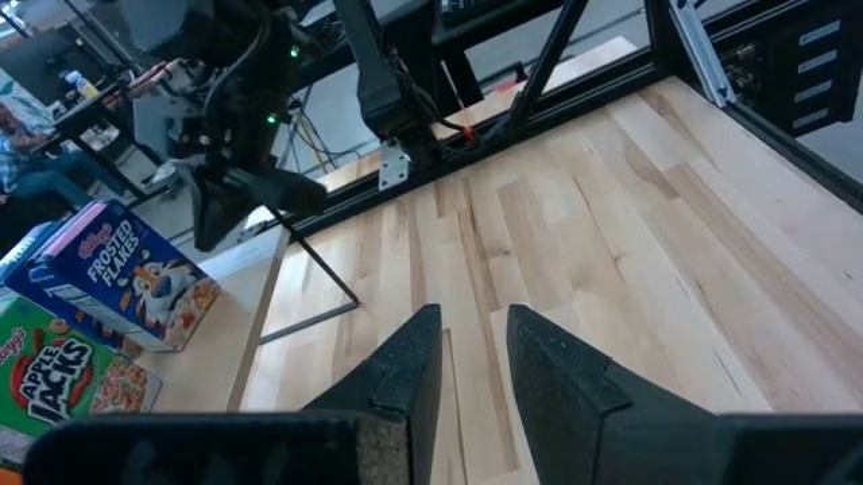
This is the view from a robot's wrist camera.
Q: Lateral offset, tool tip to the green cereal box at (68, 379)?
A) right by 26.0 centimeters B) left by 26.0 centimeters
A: B)
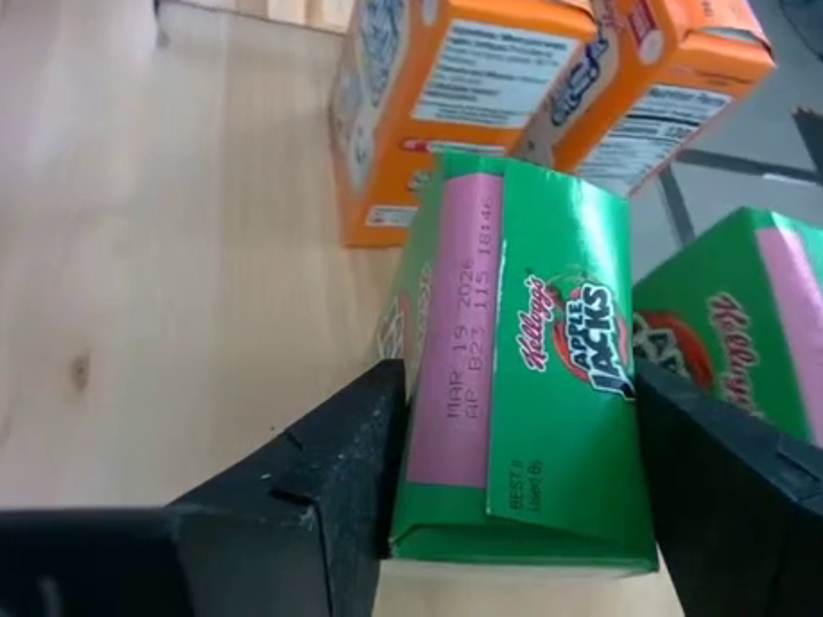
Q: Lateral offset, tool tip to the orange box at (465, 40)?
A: left by 1.2 centimeters
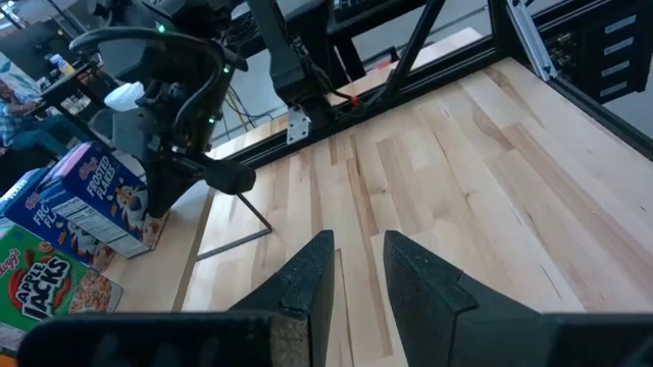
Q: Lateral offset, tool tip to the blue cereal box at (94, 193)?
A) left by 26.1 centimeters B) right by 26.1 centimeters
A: A)
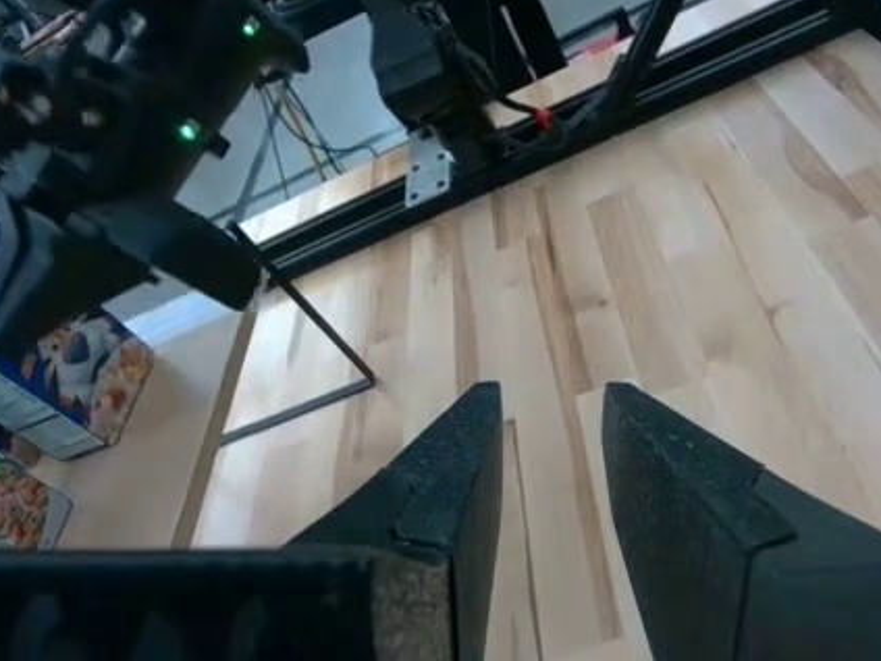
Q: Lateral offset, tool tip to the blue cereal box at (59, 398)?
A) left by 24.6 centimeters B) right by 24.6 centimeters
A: A)
